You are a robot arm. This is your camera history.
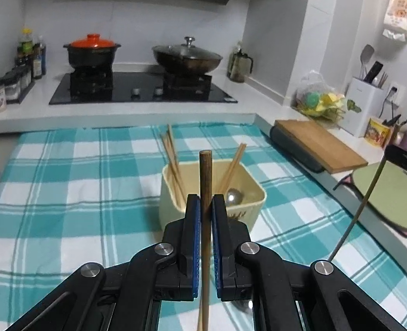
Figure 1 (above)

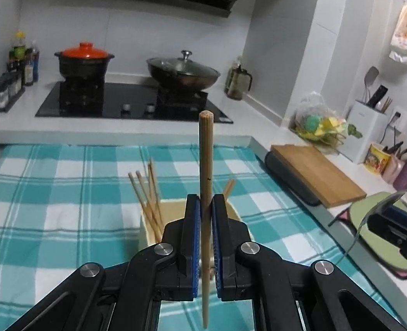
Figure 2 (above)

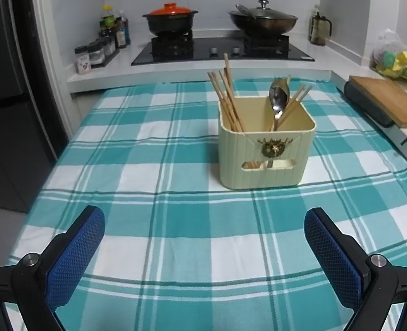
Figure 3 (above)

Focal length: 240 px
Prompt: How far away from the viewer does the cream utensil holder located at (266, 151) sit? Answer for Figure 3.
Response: 0.372 m, roughly.

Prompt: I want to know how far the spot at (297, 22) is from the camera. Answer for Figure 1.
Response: The depth is 0.888 m.

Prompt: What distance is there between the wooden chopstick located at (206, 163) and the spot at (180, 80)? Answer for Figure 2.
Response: 0.811 m or so.

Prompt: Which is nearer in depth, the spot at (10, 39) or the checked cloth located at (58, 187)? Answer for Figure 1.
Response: The checked cloth located at (58, 187) is nearer.

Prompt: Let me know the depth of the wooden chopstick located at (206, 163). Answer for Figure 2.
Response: The camera is 0.130 m from the wooden chopstick located at (206, 163).

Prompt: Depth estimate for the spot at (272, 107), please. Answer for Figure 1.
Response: It's 1.020 m away.

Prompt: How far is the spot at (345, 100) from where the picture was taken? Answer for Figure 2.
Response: Close to 0.907 m.

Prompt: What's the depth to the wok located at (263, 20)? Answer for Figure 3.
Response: About 0.811 m from the camera.

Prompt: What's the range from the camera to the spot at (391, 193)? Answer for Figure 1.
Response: Roughly 0.544 m.

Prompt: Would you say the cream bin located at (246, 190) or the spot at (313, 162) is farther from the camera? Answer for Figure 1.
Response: Probably the spot at (313, 162).

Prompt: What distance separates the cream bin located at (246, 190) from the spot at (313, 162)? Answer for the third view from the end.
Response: Roughly 0.332 m.

